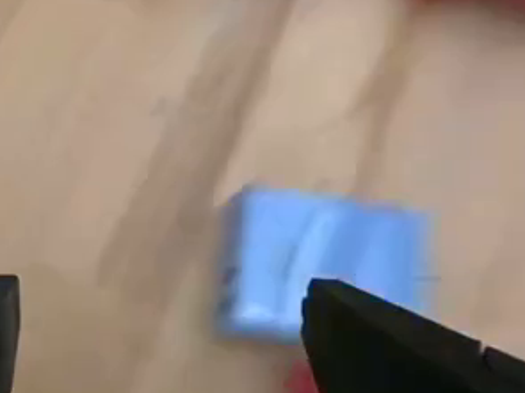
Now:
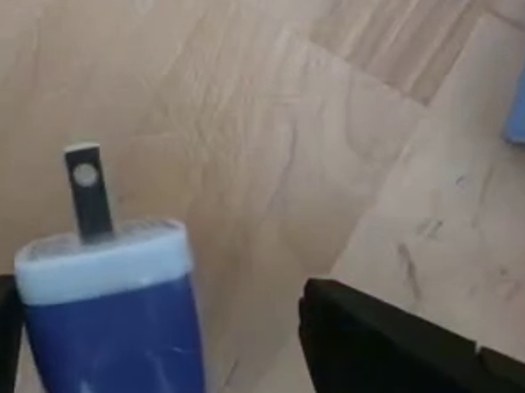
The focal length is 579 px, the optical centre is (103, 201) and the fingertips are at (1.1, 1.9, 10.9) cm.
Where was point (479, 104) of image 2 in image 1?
[194, 310]
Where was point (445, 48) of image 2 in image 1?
[173, 278]
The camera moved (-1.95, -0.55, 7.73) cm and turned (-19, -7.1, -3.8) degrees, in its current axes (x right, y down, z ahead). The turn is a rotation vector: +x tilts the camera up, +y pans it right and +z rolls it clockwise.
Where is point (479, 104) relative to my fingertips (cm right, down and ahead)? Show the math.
Match in image 1: (194, 310)
Lens distortion: small
With the camera's turn undone = (194, 310) rotated by (19, 7.1, 3.8) degrees = (268, 125)
Disparity in x = 268 - 479 = -211 px
Pixels from centre = 268 - 103 = 165 px
Depth = (focal length * move right - pixels from centre * move ahead) / disparity = (579 * (-1.95) - 165 * 7.73) / (-211) = (-1129.05 - 1275.45) / (-211) = -2404.5 / (-211) = 11.4 cm
Right of the camera = (x - centre x) * depth / focal length = (479 - 103) * 11.4 / 579 = 7.4 cm
Down from the camera = (y - centre y) * depth / focal length = (104 - 201) * 11.4 / 579 = -1.9 cm
From the fingertips = (right, down, depth) - fingertips = (7.4, -1.9, 11.4) - (1.1, 1.9, 10.9) = (6.3, -3.8, 0.5) cm
Between the fingers? no
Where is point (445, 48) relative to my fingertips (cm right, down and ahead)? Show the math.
Match in image 1: (173, 278)
Lens distortion: small
With the camera's turn undone = (173, 278) rotated by (19, 7.1, 3.8) degrees = (250, 91)
Disparity in x = 250 - 445 = -195 px
Pixels from centre = 250 - 103 = 147 px
Depth = (focal length * move right - pixels from centre * move ahead) / disparity = (579 * (-1.95) - 147 * 7.73) / (-195) = (-1129.05 - 1136.31) / (-195) = -2265.36 / (-195) = 11.6 cm
Right of the camera = (x - centre x) * depth / focal length = (445 - 103) * 11.6 / 579 = 6.9 cm
Down from the camera = (y - centre y) * depth / focal length = (48 - 201) * 11.6 / 579 = -3.1 cm
From the fingertips = (right, down, depth) - fingertips = (6.9, -3.1, 11.6) - (1.1, 1.9, 10.9) = (5.8, -5.0, 0.7) cm
Between the fingers? no
